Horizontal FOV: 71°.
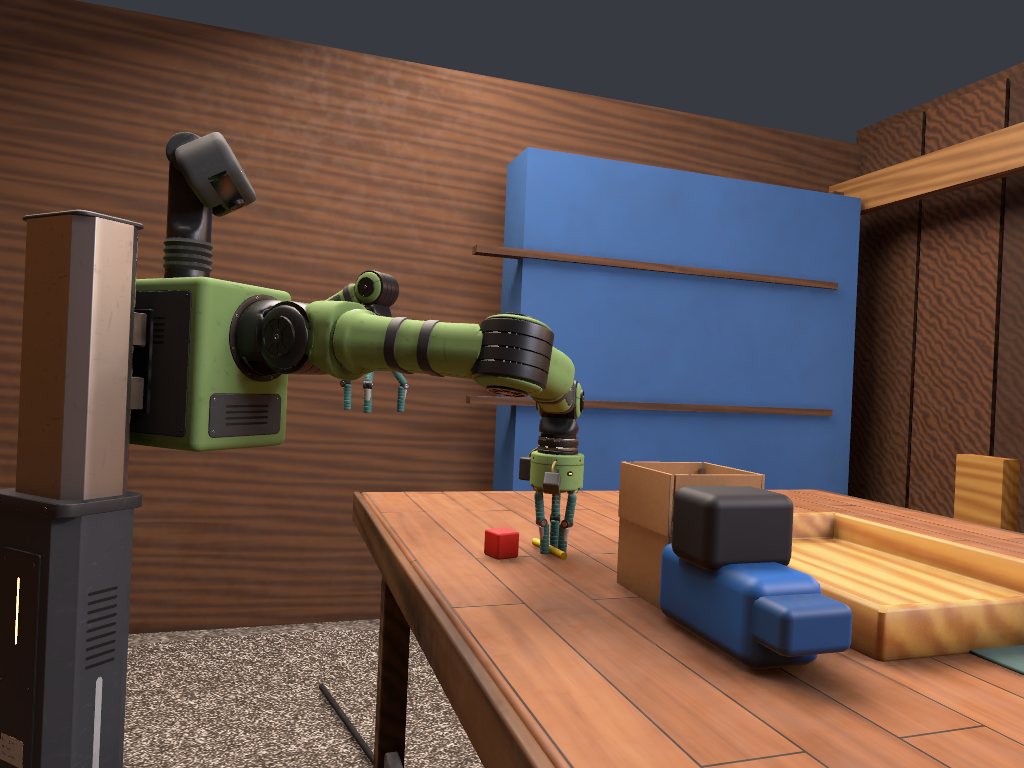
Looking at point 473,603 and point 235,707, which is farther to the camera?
point 235,707

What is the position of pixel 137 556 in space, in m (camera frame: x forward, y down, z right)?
(2.790, 0.670, -1.454)

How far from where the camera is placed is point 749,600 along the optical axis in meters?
0.681

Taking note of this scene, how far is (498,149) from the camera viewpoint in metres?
3.222

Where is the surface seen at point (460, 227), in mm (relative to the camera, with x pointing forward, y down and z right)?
(3173, -691, -227)

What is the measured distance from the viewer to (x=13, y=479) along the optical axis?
104.56 inches

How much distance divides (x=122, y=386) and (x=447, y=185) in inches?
95.43

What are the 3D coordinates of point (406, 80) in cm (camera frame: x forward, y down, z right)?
(308.8, -130.4, -45.3)

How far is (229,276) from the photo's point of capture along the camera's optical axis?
2.878m

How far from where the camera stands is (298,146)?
2.953 meters

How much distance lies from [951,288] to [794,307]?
28.25 inches

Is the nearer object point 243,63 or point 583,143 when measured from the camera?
point 243,63

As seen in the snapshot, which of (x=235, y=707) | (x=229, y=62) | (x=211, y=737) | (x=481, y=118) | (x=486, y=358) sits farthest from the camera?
(x=481, y=118)

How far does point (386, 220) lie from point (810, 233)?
6.414 ft

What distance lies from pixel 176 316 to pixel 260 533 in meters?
2.198

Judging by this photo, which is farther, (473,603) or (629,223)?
(629,223)

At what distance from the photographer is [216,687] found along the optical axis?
92.67 inches

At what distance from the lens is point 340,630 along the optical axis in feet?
9.612

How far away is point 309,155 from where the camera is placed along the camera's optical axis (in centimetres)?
296.7

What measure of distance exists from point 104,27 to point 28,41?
0.264 metres

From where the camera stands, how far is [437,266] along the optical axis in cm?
314.3

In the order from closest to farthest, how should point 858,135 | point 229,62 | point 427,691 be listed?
1. point 427,691
2. point 229,62
3. point 858,135

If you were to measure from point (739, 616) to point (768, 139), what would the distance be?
350.1 cm
